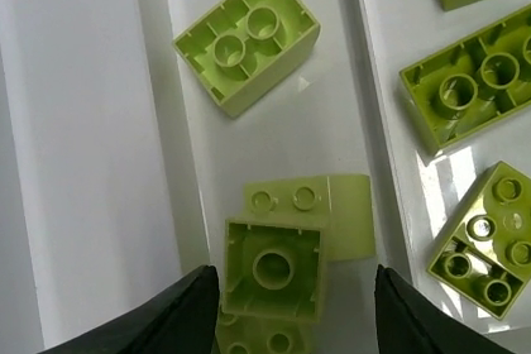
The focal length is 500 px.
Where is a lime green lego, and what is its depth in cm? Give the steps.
Pixel: (249, 42)
Edge pixels: (201, 81), (299, 1)
Size in the image = √((299 - 201)² + (81 - 1)²) = 127 px
Physical size ≈ 4.7 cm
Distance = focal length · physical size / size in the image = 500 · 4.7 / 127 = 18.5 cm
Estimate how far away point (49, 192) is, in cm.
21.5
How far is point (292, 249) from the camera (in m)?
0.156
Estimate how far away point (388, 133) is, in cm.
19.8
